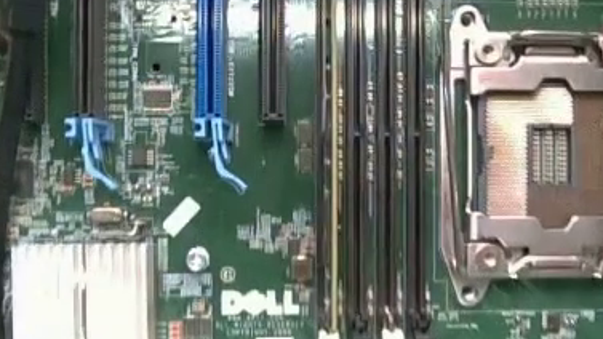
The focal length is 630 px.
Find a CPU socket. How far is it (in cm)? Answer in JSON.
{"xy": [549, 155], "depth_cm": 21.7}
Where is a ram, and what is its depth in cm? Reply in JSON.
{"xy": [333, 119], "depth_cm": 21.2}
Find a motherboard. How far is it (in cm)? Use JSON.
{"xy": [271, 229], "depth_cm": 21.5}
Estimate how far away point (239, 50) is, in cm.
21.5
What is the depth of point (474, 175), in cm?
21.5
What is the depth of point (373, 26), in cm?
21.5
